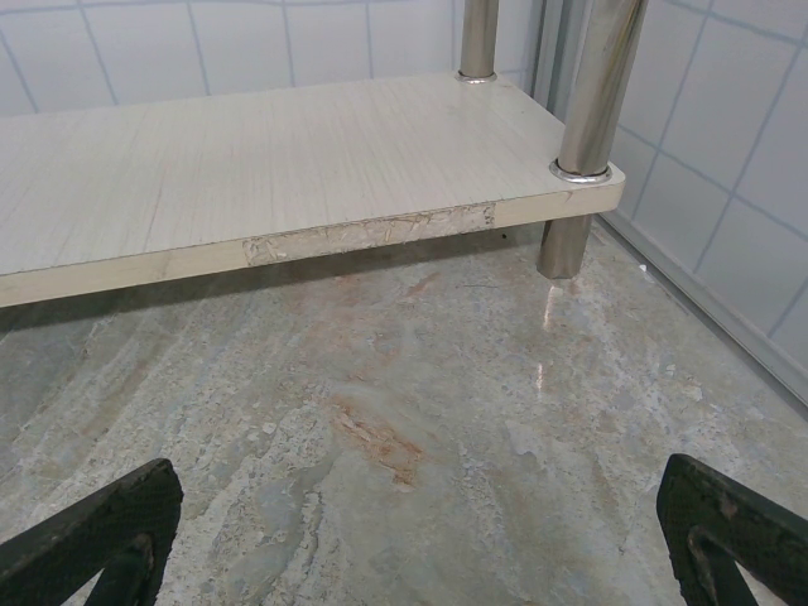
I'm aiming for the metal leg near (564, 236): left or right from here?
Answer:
right
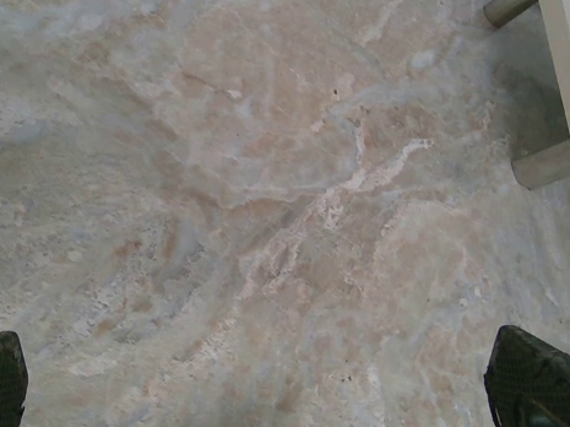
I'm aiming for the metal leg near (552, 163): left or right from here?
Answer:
right
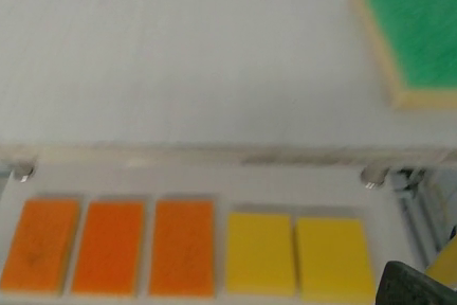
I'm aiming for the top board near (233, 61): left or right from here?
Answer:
right
